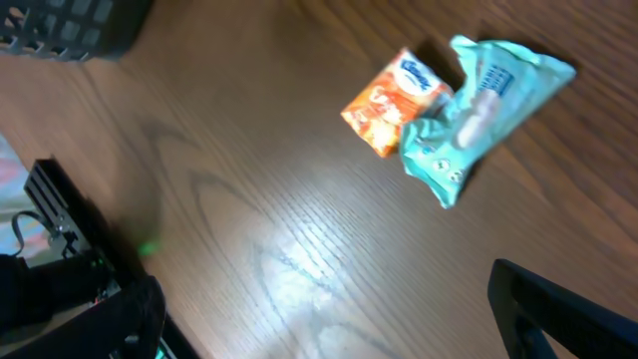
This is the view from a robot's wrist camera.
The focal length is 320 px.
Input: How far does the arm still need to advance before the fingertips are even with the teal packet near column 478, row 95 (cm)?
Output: Looks like 15.0 cm.
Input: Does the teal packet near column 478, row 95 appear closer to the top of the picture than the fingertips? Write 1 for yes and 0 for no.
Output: 1.
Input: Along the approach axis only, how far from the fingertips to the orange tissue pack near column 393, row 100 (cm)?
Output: Around 17.9 cm forward.
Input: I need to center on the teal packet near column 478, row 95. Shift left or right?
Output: From what I can see, right.
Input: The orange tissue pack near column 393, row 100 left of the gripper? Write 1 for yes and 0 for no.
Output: 0
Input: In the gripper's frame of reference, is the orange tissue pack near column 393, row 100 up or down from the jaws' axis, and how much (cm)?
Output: It's 2.2 cm up.
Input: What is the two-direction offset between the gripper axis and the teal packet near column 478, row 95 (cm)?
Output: Move the gripper 10.9 cm right and 3.2 cm up.
